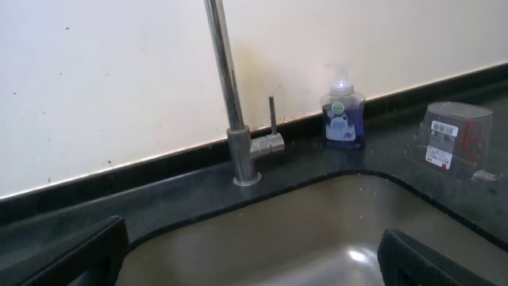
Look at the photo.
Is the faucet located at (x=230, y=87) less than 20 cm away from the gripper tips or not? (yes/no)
no

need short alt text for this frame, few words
Kitchen sink and dark countertop

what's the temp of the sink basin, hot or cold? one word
Unknown

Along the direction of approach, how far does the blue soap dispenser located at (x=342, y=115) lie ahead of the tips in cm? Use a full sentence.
Depth-wise, along the approach, the blue soap dispenser located at (x=342, y=115) lies in front of the fingers by 39.5 cm.

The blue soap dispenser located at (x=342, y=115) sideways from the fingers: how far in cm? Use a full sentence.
Taken left-right from the claw, the blue soap dispenser located at (x=342, y=115) is located 16.4 cm to the right.

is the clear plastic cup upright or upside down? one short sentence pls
The clear cup looks upside down on the counter.

